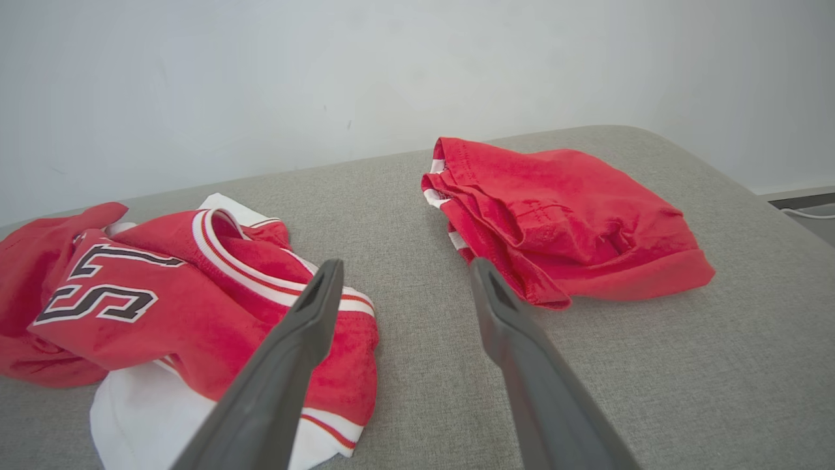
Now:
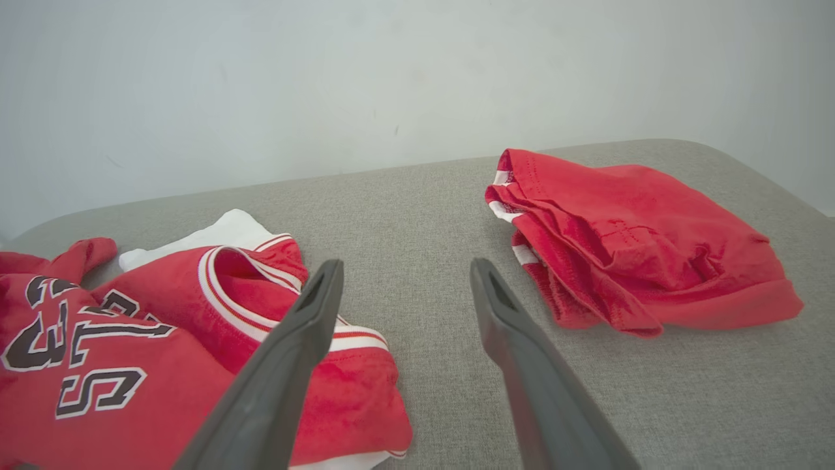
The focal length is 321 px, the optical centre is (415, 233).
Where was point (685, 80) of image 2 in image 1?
[625, 68]
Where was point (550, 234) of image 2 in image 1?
[473, 217]
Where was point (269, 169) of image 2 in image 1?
[220, 169]
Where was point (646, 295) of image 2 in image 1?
[562, 270]
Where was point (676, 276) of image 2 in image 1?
[589, 251]
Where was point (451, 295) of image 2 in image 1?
[388, 283]
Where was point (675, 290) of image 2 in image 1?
[591, 264]
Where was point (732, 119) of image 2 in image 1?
[672, 104]
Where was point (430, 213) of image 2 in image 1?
[374, 205]
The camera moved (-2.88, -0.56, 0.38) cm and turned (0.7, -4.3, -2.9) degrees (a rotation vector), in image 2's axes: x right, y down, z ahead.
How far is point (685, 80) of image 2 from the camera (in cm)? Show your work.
Match in image 1: (625, 68)
Lens distortion: too large to triangulate
Depth by eye ≈ 47.2 cm
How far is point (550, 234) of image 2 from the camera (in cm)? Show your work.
Match in image 1: (473, 217)
Lens distortion: small
Without the rotation = (473, 217) rotated by (-0.7, 4.3, 2.9) degrees = (499, 224)
Shift in x = 499 − 550 = -51 px
Pixels from centre = 499 − 415 = 84 px
Depth = (focal length × move right − pixels from centre × move ahead) / shift = (321 × (-2.88) − 84 × 0.38) / (-51) = (-924.48 − 31.92) / (-51) = -956.4 / (-51) = 18.8 cm
